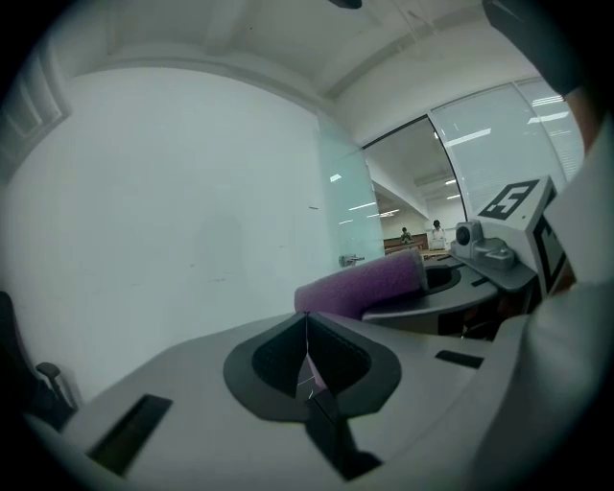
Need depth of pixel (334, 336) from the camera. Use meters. 0.076 m
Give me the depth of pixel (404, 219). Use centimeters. 393.4 cm
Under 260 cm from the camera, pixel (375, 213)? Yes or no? yes
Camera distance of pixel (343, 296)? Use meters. 0.101 m
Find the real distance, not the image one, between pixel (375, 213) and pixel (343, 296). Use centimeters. 168.3 cm
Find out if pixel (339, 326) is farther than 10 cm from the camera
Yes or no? no
